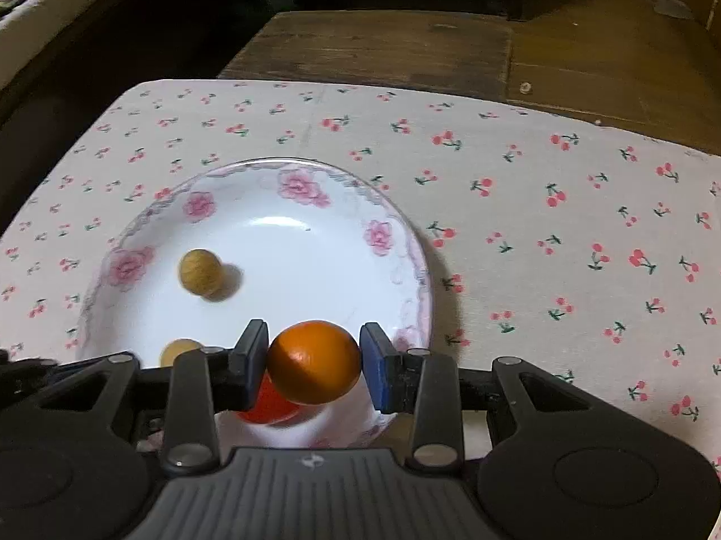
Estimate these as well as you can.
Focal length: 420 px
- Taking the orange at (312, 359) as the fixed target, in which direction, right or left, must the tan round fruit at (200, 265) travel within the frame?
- Right.
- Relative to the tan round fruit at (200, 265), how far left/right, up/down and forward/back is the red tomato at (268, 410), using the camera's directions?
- Right 4 cm, down 6 cm and back 5 cm.
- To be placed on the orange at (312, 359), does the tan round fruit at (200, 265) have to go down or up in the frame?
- Down.
